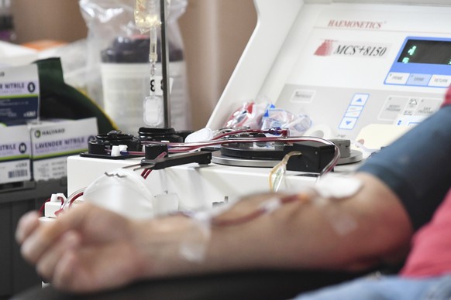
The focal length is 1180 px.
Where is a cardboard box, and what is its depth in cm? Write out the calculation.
Pixel: (58, 145)
Endpoints: (32, 168), (94, 117)
Span in the image = √((94 - 32)² + (168 - 117)²) = 80 px
True span ≈ 15.0 cm
Distance from the camera = focal length · true span / span in the image = 1180 · 15.0 / 80 = 221.2 cm
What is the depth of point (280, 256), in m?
1.11
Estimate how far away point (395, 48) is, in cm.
196.1
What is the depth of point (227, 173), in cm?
155.9
